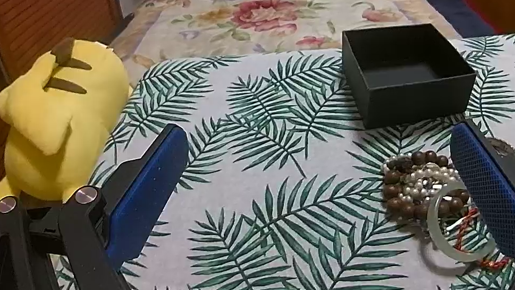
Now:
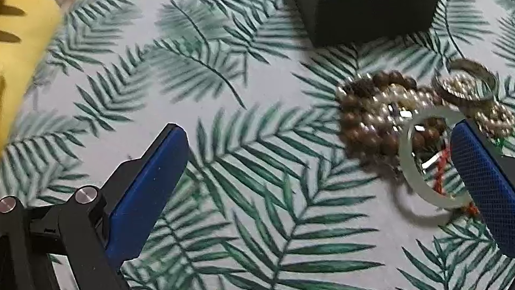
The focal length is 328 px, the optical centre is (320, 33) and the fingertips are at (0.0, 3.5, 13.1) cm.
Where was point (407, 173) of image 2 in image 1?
[433, 233]
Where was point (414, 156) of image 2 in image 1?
[440, 220]
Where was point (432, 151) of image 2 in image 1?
[456, 217]
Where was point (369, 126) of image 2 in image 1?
[406, 196]
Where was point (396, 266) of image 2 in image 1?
out of view
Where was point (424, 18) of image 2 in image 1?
[460, 103]
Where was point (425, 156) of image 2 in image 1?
[450, 220]
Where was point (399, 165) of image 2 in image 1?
[427, 227]
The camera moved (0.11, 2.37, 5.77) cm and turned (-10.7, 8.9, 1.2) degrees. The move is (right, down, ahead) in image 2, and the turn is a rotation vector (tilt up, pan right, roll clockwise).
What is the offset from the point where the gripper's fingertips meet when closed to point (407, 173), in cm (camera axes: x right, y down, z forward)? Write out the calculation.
Match in image 1: (433, 233)
Lens distortion: too large to triangulate
Depth by eye ≈ 17.6 cm
Right of the camera ≈ 5.2 cm
Down from the camera ≈ 8.2 cm
Offset = (right, down, depth) − fingertips = (5.2, 8.2, 17.6) − (0.0, 3.5, 13.1) = (5.2, 4.7, 4.5) cm
Would the fingertips close on that exact spot? no
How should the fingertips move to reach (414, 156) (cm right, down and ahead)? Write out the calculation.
Match in image 1: (440, 220)
Lens distortion: too large to triangulate
Depth by eye ≈ 19.9 cm
Right of the camera ≈ 6.2 cm
Down from the camera ≈ 8.1 cm
Offset = (right, down, depth) − fingertips = (6.2, 8.1, 19.9) − (0.0, 3.5, 13.1) = (6.2, 4.6, 6.8) cm
Would the fingertips close on that exact spot? no
